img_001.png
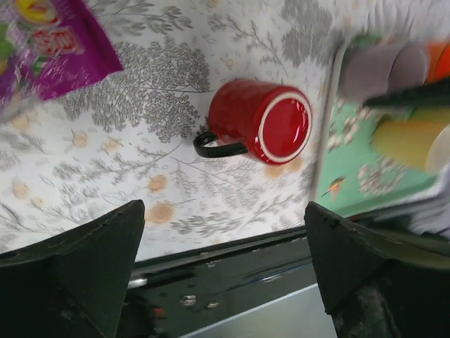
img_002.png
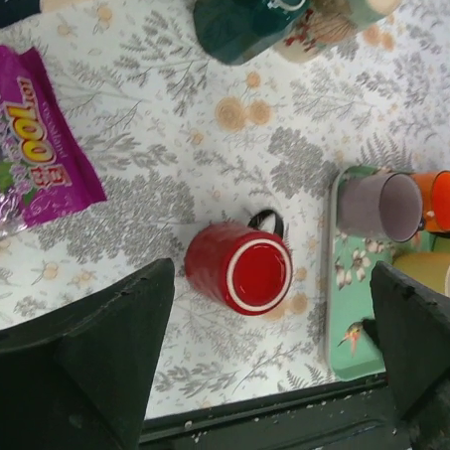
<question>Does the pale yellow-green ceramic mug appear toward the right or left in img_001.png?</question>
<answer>right</answer>
